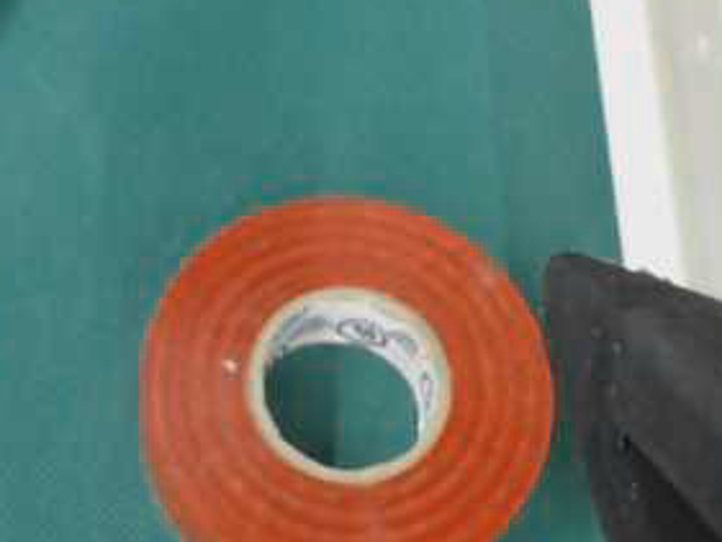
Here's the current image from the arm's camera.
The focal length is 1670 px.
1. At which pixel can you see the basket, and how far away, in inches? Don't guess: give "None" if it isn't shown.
None
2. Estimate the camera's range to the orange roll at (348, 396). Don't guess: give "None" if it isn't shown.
around 12.2 inches
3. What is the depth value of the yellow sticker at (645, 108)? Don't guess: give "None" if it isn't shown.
None
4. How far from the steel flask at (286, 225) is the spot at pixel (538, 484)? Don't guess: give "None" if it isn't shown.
None
